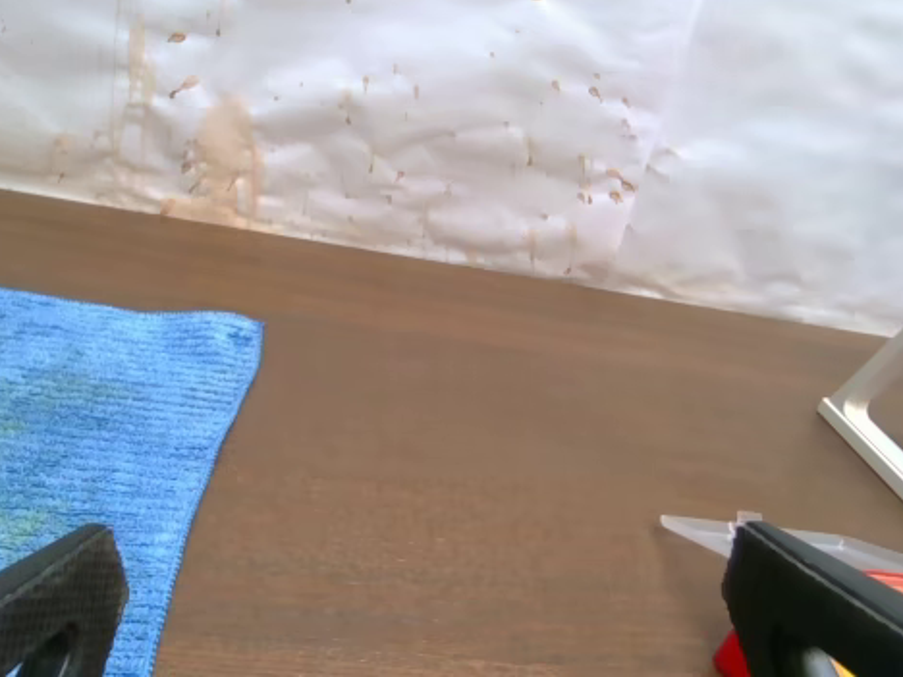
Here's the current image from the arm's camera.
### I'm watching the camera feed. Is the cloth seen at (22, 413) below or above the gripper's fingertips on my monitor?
Above.

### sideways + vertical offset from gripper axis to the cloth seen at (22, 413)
Left 22.0 cm; down 11.3 cm.

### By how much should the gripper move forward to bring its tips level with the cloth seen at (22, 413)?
19.3 cm.

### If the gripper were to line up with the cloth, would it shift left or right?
Left.

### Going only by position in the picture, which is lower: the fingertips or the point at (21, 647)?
The point at (21, 647).

